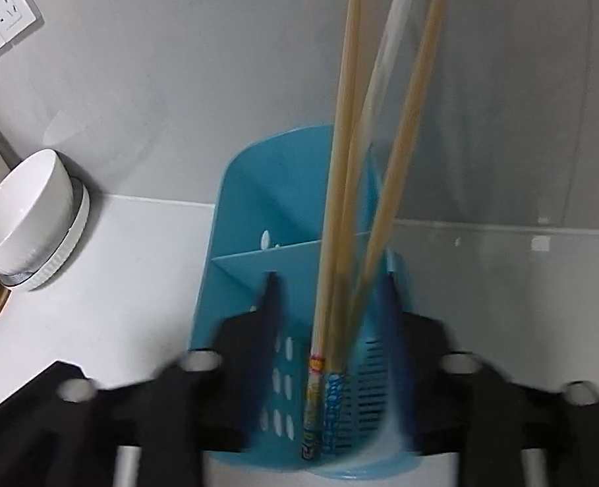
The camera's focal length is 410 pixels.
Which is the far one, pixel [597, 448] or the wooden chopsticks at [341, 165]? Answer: wooden chopsticks at [341, 165]
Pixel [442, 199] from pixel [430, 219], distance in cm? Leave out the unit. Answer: 3
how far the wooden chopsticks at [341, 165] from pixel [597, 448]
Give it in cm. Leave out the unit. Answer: 11
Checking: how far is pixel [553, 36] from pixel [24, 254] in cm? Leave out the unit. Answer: 52
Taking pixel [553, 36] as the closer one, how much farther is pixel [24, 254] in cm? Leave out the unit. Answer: 25
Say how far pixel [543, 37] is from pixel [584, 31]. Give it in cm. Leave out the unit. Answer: 2
